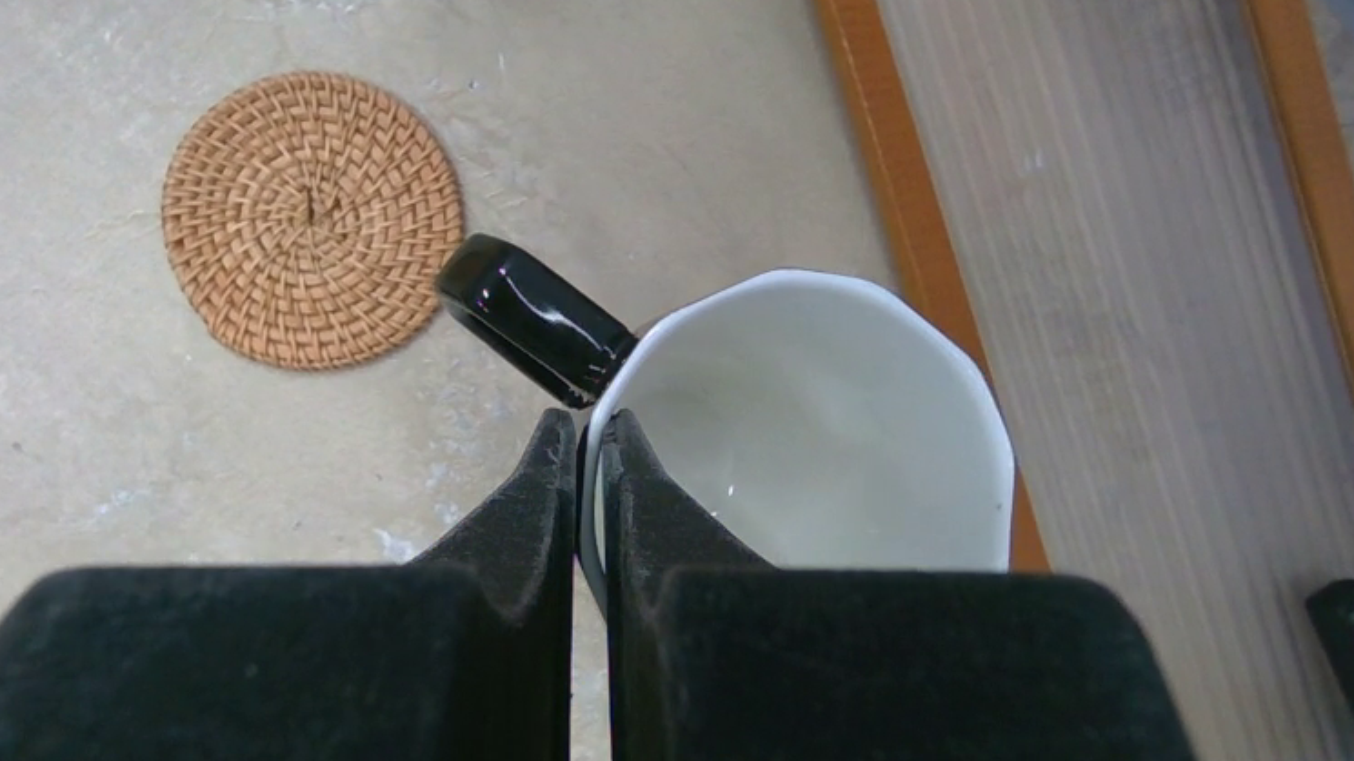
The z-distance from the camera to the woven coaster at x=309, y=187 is 0.264m.
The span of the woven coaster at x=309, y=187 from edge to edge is 0.097m.
